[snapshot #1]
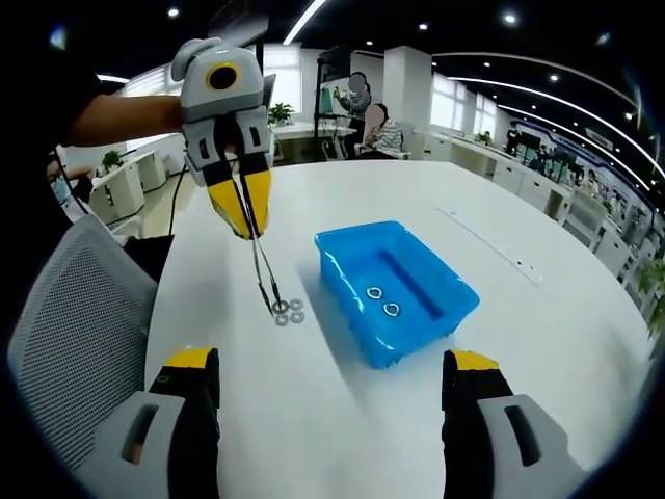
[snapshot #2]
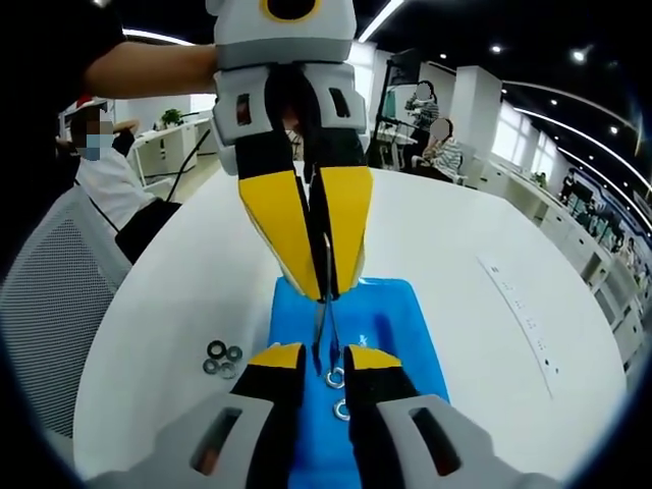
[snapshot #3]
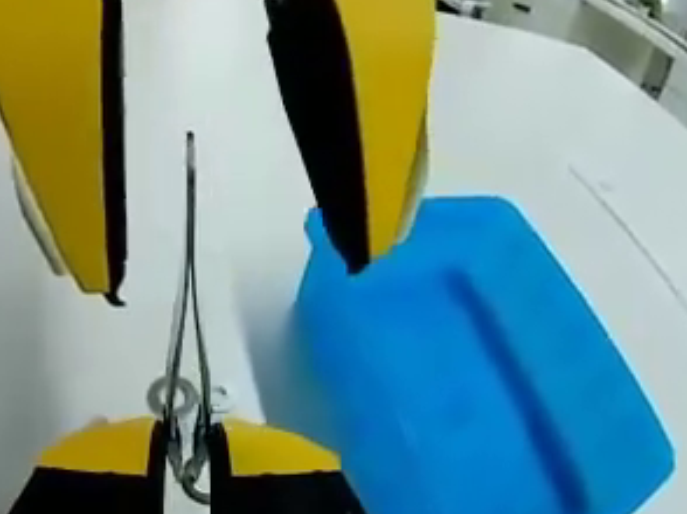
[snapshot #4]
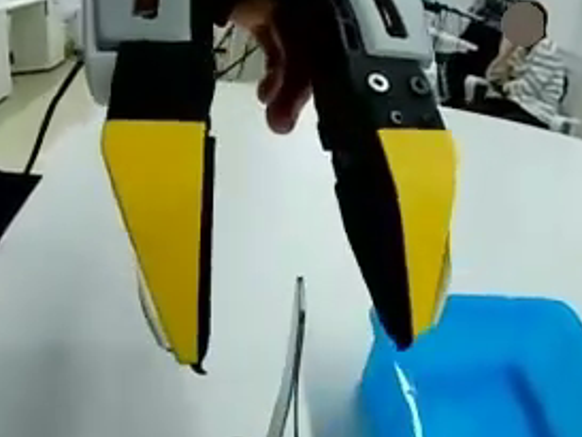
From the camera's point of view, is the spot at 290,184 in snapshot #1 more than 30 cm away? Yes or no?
Yes
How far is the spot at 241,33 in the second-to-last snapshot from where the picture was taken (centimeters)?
47.4
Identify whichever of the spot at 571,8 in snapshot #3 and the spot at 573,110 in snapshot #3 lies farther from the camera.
spot at 571,8 in snapshot #3
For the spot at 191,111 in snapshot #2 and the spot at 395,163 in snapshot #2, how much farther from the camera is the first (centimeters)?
107.9
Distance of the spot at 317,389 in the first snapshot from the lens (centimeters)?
16.4
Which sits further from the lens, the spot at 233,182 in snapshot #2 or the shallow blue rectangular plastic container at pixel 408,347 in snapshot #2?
spot at 233,182 in snapshot #2
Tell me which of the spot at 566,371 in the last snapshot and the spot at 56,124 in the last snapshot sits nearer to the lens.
spot at 566,371 in the last snapshot
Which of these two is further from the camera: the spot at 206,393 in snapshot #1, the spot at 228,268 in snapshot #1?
spot at 228,268 in snapshot #1
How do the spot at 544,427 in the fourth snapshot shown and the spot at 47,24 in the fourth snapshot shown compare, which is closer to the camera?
spot at 544,427 in the fourth snapshot shown
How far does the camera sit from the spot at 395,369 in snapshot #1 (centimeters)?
18.1
